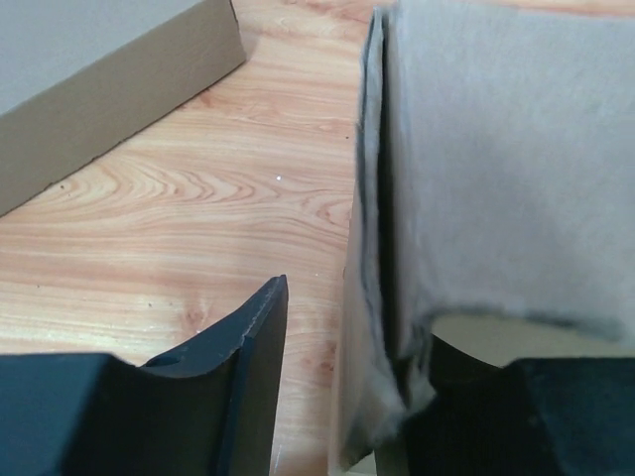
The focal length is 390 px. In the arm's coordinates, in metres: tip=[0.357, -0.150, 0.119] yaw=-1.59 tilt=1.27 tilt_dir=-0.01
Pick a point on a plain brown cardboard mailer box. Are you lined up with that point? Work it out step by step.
Plain brown cardboard mailer box: at (93, 69)
Spot straight below the gripper: (324, 334)
Error right in the picture ≈ -0.150 m
Error up in the picture ≈ 0.151 m
Picture right, in the arm's axes = (cos(yaw), sin(yaw)) = (cos(-1.59), sin(-1.59)) = (-0.019, -1.000)
Picture up, in the arm's axes = (-sin(yaw), cos(yaw)) = (1.000, -0.019)
Move = error right * picture right + error up * picture up = -0.150 * (-0.019, -1.000) + 0.151 * (1.000, -0.019) = (0.154, 0.147) m
Target = tip + move = (0.357, -0.150) + (0.154, 0.147) = (0.511, -0.003) m
Length of the move = sqrt(0.154^2 + 0.147^2) = 0.213 m
Lined up (within 0.02 m)? 0.213 >= 0.02, so no
